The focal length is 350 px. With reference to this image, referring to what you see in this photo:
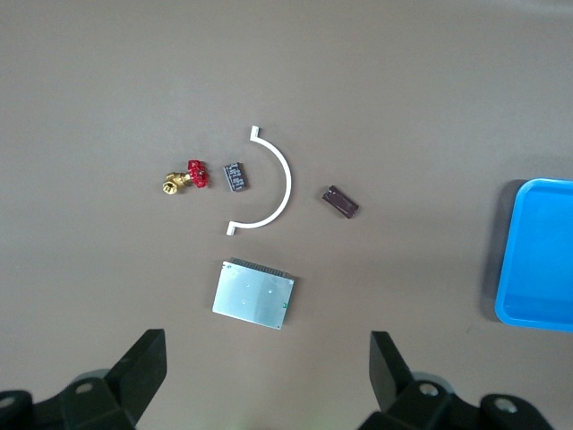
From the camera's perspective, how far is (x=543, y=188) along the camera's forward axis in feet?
1.930

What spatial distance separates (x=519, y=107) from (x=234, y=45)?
0.505 metres

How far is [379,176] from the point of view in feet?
2.032

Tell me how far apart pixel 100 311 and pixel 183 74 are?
0.480m

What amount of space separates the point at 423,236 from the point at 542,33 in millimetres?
387

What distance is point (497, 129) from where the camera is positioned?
599 millimetres

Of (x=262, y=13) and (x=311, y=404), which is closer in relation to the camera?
(x=262, y=13)

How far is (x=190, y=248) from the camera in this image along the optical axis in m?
0.655

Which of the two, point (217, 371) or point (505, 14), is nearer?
point (505, 14)

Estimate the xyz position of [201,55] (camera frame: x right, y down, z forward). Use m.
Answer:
(-0.153, -0.287, 0.605)

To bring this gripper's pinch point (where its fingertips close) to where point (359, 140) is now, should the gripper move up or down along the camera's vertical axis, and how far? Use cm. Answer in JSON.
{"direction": "up", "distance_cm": 20.1}

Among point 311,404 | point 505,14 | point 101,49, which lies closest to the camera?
point 505,14

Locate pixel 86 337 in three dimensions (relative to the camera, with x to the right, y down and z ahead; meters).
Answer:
(-0.406, 0.237, 0.689)

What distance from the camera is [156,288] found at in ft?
2.193

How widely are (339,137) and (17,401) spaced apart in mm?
576

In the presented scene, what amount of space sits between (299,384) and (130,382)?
630 mm

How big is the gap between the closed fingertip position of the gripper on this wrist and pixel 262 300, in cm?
46.9

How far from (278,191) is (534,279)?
495mm

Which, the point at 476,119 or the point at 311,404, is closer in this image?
the point at 476,119

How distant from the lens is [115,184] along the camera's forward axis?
644 mm

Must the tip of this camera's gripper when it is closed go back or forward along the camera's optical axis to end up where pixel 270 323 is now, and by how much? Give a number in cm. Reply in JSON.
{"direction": "forward", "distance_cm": 46.5}

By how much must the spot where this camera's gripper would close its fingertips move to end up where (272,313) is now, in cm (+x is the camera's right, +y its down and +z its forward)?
(-2.0, 10.9, 46.2)

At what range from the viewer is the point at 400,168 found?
2.020 feet

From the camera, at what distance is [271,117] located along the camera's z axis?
0.614 metres

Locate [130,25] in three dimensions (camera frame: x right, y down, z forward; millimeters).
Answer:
(-279, -339, 604)

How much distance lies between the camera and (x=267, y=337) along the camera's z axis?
67.1 cm

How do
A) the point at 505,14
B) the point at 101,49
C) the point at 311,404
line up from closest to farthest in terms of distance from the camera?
the point at 505,14
the point at 101,49
the point at 311,404
